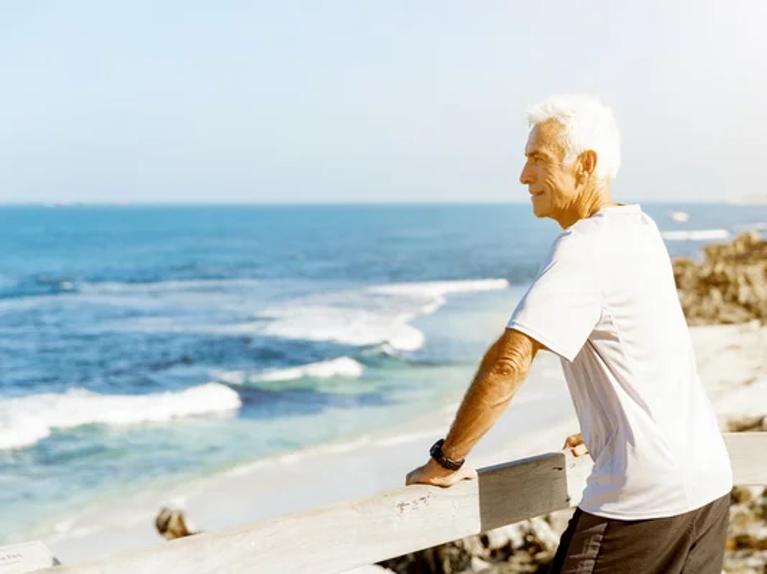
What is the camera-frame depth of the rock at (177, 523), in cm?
791.8
